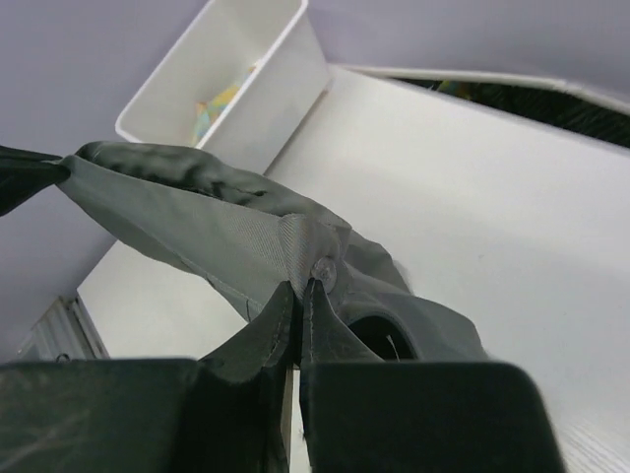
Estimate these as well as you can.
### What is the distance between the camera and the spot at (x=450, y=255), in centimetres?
I'd say 49.1 centimetres.

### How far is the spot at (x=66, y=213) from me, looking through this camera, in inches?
About 31.0 inches from the camera.

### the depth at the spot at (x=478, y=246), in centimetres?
It's roughly 48.0 centimetres from the lens.

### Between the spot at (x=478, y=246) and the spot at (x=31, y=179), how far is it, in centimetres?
Around 47.4 centimetres, point to point.

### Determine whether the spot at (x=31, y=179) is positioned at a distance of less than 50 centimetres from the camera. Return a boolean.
True

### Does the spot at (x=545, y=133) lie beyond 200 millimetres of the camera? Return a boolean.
True

